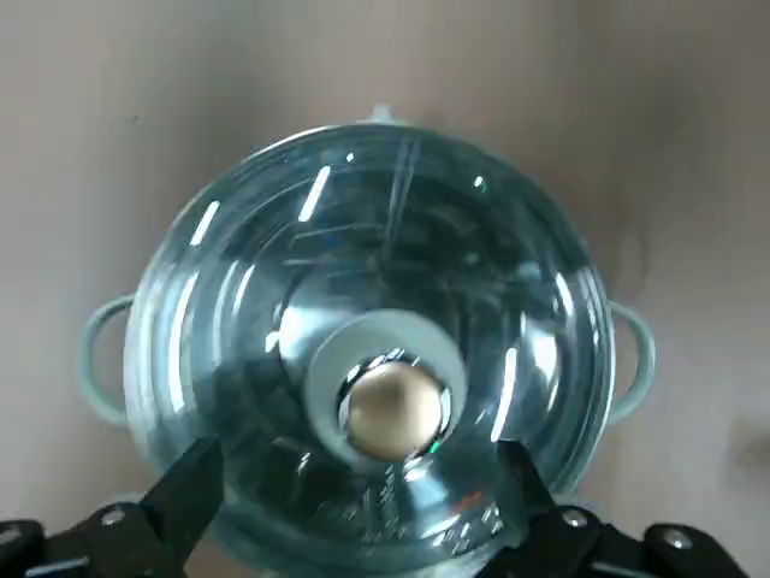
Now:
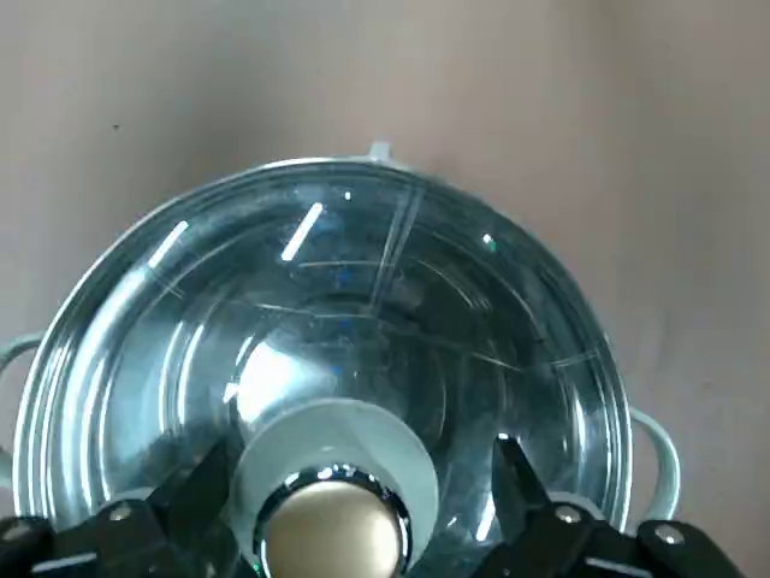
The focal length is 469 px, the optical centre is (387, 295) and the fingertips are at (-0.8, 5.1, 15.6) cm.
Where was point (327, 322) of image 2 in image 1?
[348, 268]
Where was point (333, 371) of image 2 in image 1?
[359, 308]
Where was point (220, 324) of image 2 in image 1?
[258, 281]
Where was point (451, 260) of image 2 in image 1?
[450, 200]
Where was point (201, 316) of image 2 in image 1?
[241, 276]
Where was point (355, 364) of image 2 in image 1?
[377, 301]
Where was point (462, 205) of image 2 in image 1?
[455, 151]
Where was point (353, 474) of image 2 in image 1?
[401, 355]
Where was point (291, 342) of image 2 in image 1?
[320, 290]
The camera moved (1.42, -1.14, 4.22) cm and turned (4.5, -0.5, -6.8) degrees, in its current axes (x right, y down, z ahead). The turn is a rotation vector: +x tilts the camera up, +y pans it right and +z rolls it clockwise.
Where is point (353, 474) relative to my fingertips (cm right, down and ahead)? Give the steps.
Same point in image 1: (401, 355)
Lens distortion: small
With the camera's turn undone = (401, 355) rotated by (-4.5, 0.5, 6.8) degrees = (396, 394)
Disparity in y = 394 − 474 = -80 px
Pixels from centre = 394 − 295 = 99 px
Depth = (focal length × move down − pixels from centre × move ahead) ÷ disparity = (469 × (-1.14) − 99 × 4.22) ÷ (-80) = (-534.66 − 417.78) ÷ (-80) = -952.44 ÷ (-80) = 11.9 cm
Right of the camera = (x − centre x) × depth ÷ focal length = (353 − 387) × 11.9 ÷ 469 = -0.9 cm
Down from the camera = (y − centre y) × depth ÷ focal length = (474 − 295) × 11.9 ÷ 469 = 4.5 cm
Offset = (right, down, depth) − fingertips = (-0.9, 4.5, 11.9) − (-0.8, 5.1, 15.6) = (-0.1, -0.6, -3.7) cm
Between the fingers? maybe
